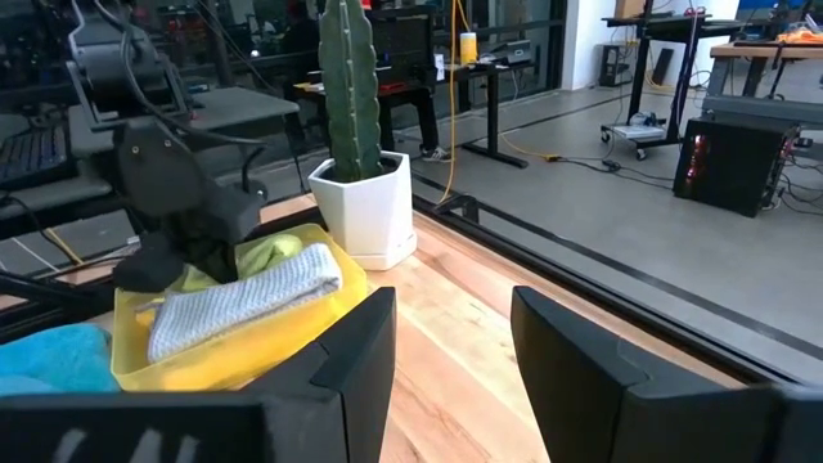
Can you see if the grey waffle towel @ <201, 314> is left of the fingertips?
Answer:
Yes.
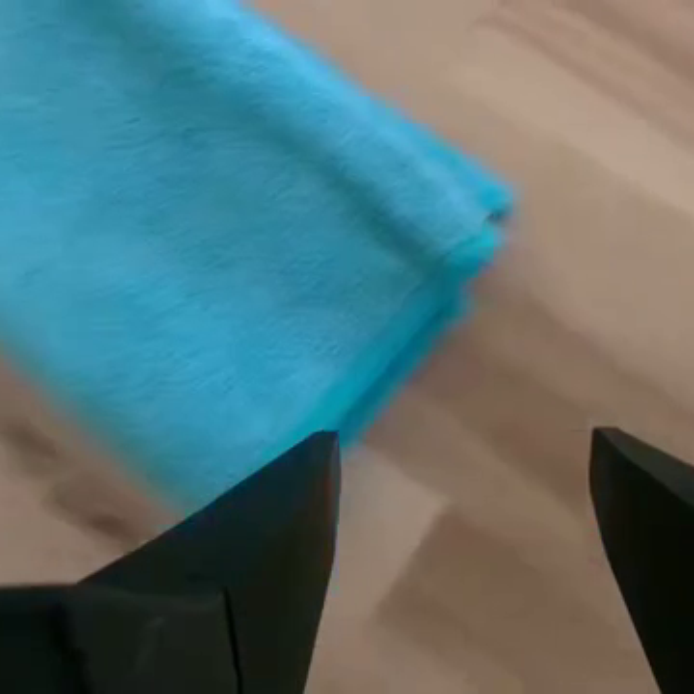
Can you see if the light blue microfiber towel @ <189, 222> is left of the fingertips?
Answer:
Yes.
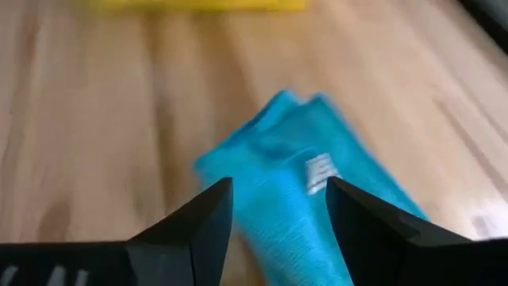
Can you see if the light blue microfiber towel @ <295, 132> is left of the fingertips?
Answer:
No.
